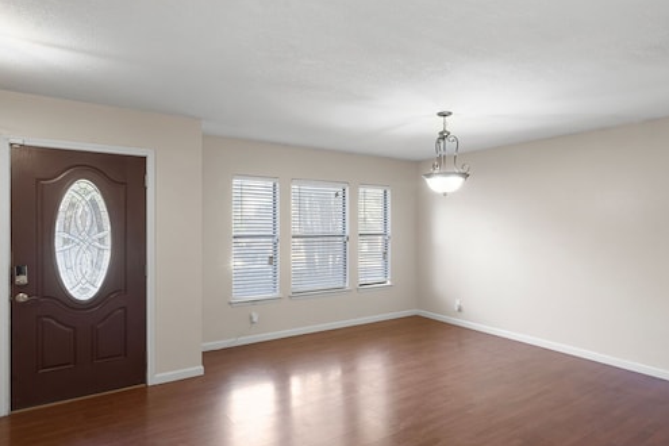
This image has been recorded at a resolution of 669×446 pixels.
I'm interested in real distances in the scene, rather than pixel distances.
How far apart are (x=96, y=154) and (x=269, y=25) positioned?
7.65 feet

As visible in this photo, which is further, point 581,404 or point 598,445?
point 581,404

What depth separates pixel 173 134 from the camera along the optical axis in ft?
13.3

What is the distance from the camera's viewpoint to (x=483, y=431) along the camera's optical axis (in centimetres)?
285

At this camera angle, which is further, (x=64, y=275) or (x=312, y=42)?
(x=64, y=275)

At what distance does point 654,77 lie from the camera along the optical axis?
9.26ft

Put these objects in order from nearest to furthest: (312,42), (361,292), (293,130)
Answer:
(312,42), (293,130), (361,292)

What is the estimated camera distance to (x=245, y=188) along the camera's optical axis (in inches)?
206

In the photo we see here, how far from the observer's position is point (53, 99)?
11.6ft

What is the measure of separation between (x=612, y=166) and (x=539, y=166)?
0.84 m

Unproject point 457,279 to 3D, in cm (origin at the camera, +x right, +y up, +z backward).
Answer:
(186, -84, -597)

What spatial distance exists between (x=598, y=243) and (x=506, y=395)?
210 centimetres

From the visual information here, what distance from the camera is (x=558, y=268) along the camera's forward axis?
469 centimetres

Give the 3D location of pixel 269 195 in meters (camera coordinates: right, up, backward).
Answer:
(-0.84, 0.36, -5.41)

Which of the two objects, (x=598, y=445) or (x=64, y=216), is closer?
(x=598, y=445)

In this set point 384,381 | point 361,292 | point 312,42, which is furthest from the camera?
point 361,292

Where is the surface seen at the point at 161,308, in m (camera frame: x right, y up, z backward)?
(-1.64, -0.82, -3.95)

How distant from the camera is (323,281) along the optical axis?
5834 millimetres

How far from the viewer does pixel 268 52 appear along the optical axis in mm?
2560

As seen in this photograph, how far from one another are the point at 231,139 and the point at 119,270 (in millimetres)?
2071

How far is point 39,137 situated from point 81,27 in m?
1.60

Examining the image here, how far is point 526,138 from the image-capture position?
4873 millimetres

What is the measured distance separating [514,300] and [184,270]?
403cm
